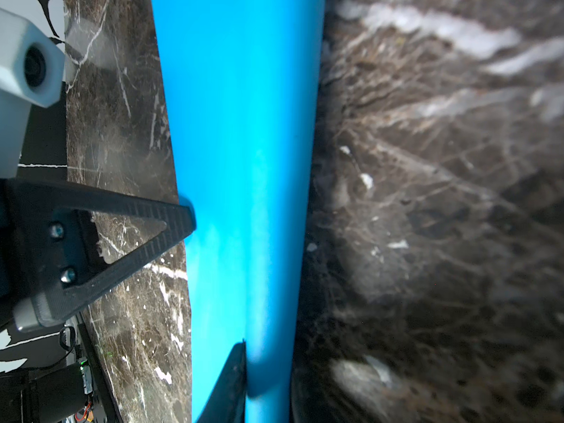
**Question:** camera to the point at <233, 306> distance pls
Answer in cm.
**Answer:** About 10.8 cm.

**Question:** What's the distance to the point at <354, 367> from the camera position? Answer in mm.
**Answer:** About 82 mm.

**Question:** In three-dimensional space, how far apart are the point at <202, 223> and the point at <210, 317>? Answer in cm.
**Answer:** About 4.7 cm.

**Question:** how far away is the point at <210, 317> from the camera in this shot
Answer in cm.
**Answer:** About 12.4 cm.

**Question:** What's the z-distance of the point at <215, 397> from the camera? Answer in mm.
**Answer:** About 63 mm.

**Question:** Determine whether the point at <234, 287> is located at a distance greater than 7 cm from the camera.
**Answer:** Yes.

